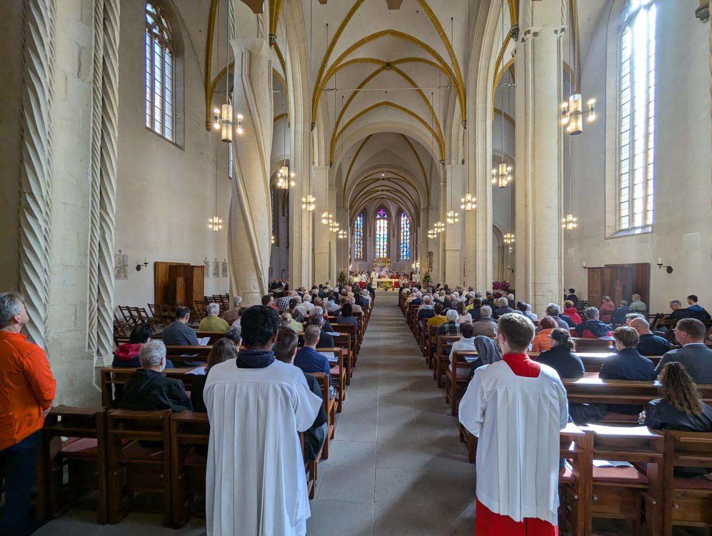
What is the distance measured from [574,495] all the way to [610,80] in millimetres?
16351

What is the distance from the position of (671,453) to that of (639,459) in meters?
0.17

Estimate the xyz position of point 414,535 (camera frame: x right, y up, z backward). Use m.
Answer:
(0.40, -1.85, -2.81)

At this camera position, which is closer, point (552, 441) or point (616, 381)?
point (552, 441)

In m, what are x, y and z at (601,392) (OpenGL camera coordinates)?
(2.10, -1.07, -3.47)

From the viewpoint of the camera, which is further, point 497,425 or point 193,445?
point 193,445

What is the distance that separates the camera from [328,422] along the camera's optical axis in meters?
4.18

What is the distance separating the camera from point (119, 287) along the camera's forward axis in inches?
465

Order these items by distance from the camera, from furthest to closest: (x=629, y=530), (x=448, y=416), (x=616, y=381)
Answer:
(x=448, y=416)
(x=616, y=381)
(x=629, y=530)

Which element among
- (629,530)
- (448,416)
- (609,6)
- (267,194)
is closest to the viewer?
(629,530)

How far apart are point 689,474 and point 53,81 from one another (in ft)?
19.7

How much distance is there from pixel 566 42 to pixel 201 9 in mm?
13927

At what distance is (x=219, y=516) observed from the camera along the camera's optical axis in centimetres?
239

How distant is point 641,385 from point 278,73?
17778 millimetres

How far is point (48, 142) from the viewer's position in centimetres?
373

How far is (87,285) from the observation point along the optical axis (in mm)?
4145

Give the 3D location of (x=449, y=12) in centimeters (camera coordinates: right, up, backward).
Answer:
(348, 946, -1507)

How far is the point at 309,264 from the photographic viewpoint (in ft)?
55.7

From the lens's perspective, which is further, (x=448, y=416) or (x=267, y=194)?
(x=267, y=194)

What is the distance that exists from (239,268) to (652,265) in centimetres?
1222

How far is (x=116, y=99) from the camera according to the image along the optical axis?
4.63m

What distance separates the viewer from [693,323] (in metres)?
3.63

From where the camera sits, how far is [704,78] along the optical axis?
10109mm
